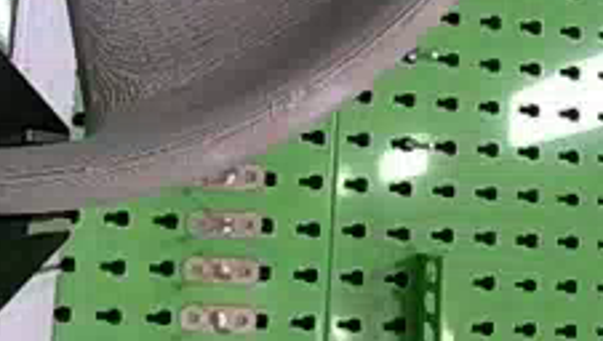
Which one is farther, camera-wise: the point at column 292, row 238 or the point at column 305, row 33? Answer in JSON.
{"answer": "point at column 292, row 238"}
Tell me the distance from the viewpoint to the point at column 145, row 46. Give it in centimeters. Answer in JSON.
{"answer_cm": 13.0}
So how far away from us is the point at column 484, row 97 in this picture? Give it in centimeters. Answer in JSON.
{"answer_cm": 65.6}
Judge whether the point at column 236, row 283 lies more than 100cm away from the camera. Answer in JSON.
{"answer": false}
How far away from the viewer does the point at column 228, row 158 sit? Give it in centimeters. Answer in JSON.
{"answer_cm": 11.7}
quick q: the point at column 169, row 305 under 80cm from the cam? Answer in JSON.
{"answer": true}
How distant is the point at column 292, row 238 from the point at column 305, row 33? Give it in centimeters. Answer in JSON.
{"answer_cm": 48.9}
